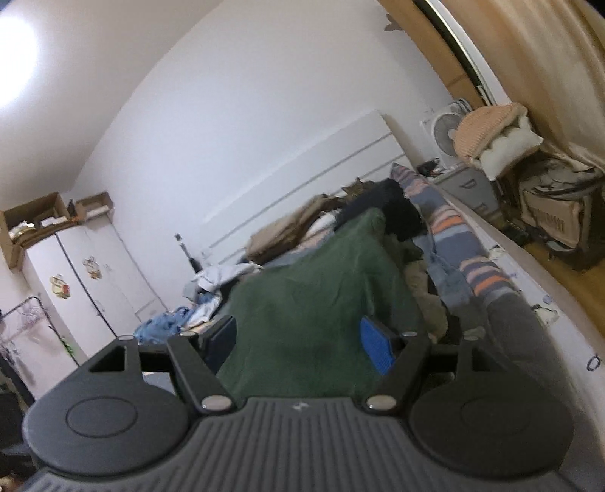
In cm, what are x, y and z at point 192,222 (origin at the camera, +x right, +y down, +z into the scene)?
(-96.7, -28.7, 239.6)

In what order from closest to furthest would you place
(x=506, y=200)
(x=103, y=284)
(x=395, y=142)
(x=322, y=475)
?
(x=322, y=475), (x=506, y=200), (x=395, y=142), (x=103, y=284)

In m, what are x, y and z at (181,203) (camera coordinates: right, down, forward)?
(-1.077, -0.464, 2.364)

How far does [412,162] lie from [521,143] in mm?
955

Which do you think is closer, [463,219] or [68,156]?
[463,219]

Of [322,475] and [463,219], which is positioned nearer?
[322,475]

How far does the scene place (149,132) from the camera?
86.42 inches

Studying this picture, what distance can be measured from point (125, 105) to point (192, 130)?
994 millimetres

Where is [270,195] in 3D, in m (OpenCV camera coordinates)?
(-0.221, -0.442, 2.066)

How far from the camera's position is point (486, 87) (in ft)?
3.696

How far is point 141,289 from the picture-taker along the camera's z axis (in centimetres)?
276.8

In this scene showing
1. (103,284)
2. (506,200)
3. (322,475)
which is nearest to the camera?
(322,475)

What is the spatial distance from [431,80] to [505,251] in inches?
66.49

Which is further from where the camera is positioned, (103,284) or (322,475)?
(103,284)

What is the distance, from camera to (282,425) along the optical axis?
5.2cm

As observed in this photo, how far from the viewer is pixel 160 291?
2.841m

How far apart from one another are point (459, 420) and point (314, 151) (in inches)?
78.36

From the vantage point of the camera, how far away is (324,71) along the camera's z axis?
1715 mm

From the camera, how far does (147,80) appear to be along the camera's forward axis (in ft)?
6.613

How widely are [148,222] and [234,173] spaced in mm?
1162

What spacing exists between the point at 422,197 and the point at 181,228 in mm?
2123

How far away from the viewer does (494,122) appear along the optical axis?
949 mm

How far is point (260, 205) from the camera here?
6.932ft
